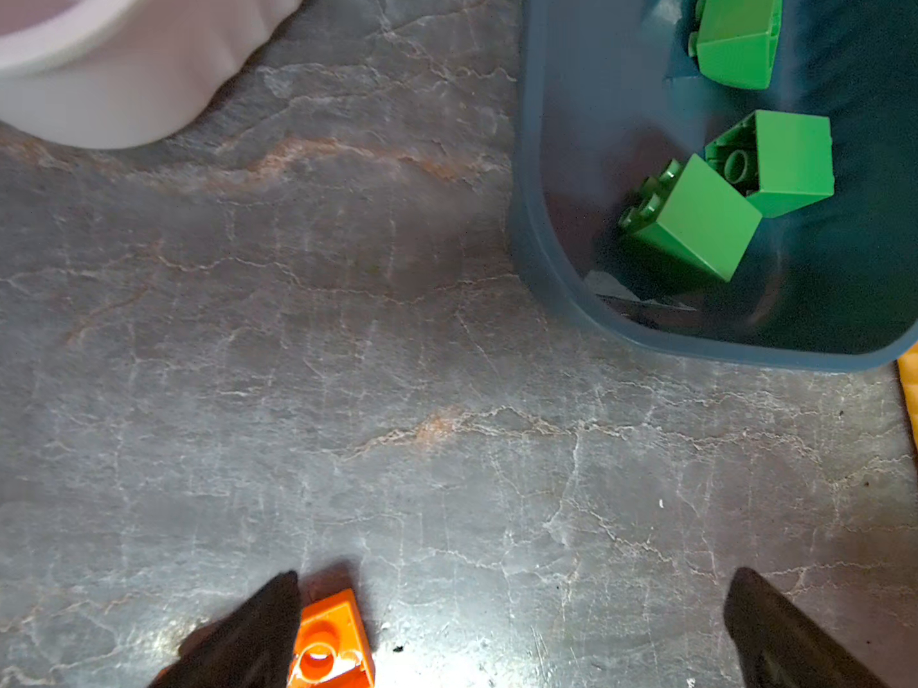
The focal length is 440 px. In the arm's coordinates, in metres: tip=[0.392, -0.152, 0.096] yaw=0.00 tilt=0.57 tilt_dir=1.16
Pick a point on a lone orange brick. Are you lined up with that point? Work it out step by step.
Lone orange brick: at (332, 654)
Where the gripper would land: (457, 494)
Gap right in the picture ≈ -0.045 m
Gap up in the picture ≈ -0.046 m
Picture right, in the arm's axes = (cos(yaw), sin(yaw)) = (cos(0.00), sin(0.00)) = (1.000, 0.000)
Picture up, in the arm's axes = (-sin(yaw), cos(yaw)) = (0.000, 1.000)
Move = gap right × picture right + gap up × picture up = -0.045 × (1.000, 0.000) + (-0.046) × (0.000, 1.000) = (-0.045, -0.046) m
New position = tip + move = (0.392, -0.152) + (-0.045, -0.046) = (0.347, -0.198) m
Distance to move = √((-0.045)² + (-0.046)²) = 0.064 m
Lined up (within 0.02 m)? 0.064 ≥ 0.02, so no
